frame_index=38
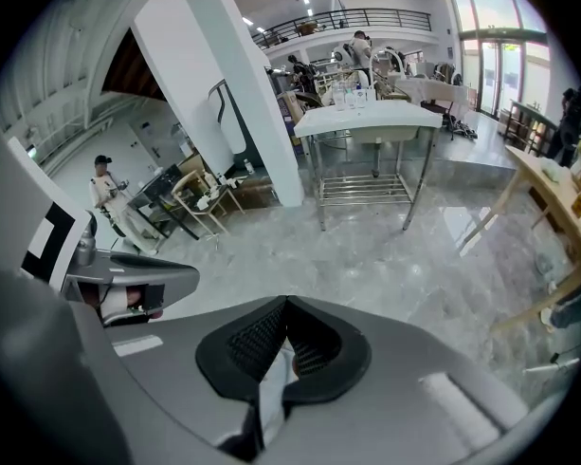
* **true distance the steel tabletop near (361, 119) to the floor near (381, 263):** 87.2 cm
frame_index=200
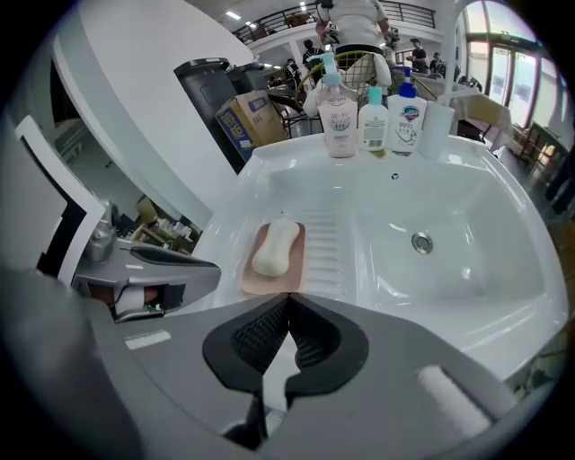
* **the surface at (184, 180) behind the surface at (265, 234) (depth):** 14.5 cm
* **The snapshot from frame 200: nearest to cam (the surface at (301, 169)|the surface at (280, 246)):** the surface at (280, 246)
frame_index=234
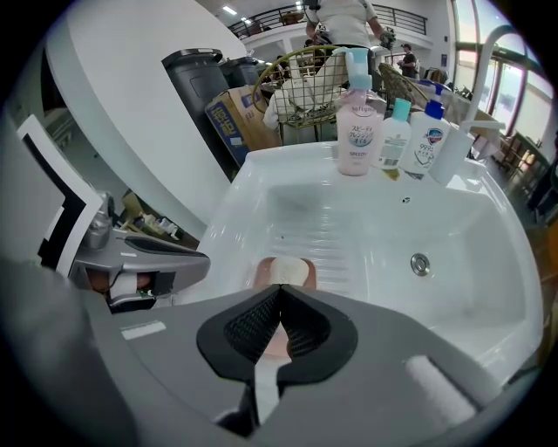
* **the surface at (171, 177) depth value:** 31.4 cm
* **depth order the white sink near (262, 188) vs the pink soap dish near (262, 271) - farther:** the white sink
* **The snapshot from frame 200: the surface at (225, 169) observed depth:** 54.5 cm
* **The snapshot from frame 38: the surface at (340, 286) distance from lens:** 89.1 cm
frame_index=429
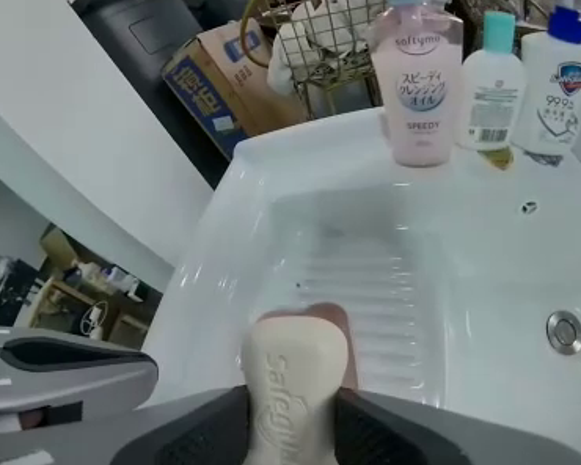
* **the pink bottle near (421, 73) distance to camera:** 15.3 cm
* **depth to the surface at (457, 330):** 21.7 cm
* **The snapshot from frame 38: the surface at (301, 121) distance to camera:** 67.6 cm
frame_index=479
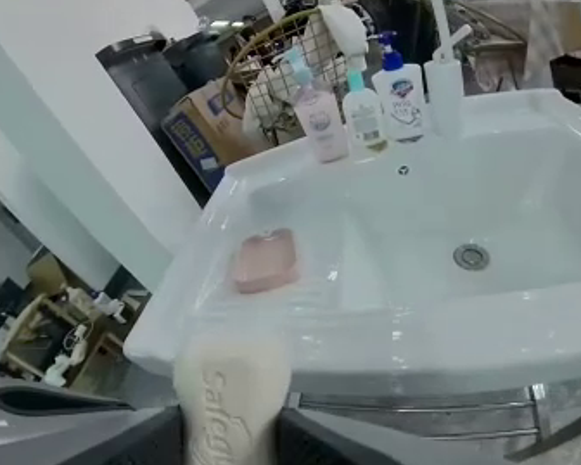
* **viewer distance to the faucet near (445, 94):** 38.8 cm
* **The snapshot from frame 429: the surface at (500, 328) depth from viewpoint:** 21.4 cm
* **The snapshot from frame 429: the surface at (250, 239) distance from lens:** 25.6 cm
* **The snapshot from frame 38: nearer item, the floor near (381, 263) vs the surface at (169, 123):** the floor near (381, 263)
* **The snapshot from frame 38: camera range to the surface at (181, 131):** 205.2 cm
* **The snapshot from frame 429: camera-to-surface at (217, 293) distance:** 21.5 cm
